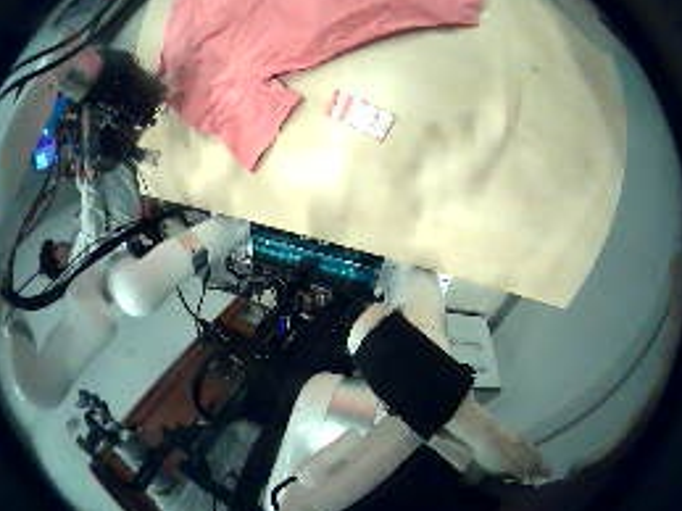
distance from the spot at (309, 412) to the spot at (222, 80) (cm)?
roughly 50.2cm
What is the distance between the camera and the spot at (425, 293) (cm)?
roughly 28.6cm
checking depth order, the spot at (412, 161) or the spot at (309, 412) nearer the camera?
the spot at (309, 412)
